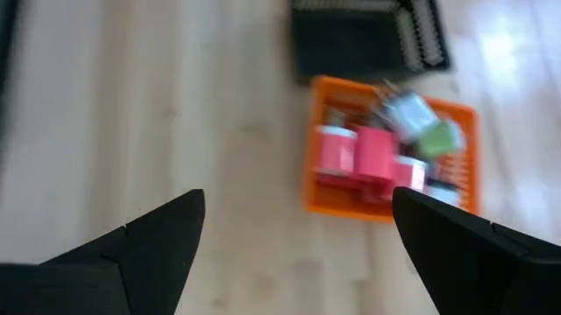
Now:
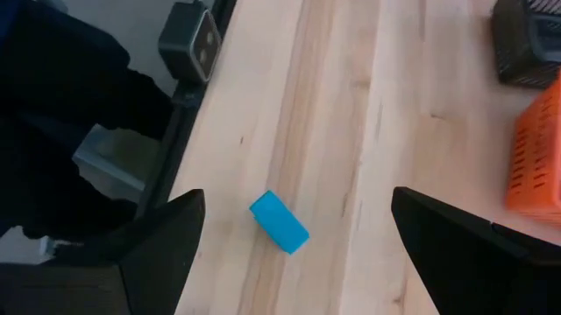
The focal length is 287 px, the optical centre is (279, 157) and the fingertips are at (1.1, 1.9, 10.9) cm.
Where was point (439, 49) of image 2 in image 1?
[245, 59]
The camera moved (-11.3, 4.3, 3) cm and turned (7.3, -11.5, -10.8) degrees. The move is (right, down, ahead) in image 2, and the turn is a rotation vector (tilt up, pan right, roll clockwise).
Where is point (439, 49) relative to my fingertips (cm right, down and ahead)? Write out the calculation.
In image 1: (245, 59)
Lens distortion: small
Without the rotation = (245, 59) rotated by (-7.3, 11.5, 10.8) degrees = (318, 99)
Parallax in x = 318 - 439 = -121 px
Pixels from centre = 318 - 279 = 39 px
Depth = (focal length * move right - pixels from centre * move ahead) / parallax = (287 * (-11.3) - 39 * 3) / (-121) = (-3243.1 - 117) / (-121) = -3360.1 / (-121) = 27.8 cm
Right of the camera: about 15.7 cm
Down from the camera: about -10.6 cm
From the fingertips = (right, down, depth) - fingertips = (15.7, -10.6, 27.8) - (1.1, 1.9, 10.9) = (14.6, -12.5, 16.9) cm
Would the fingertips close on that exact spot? no
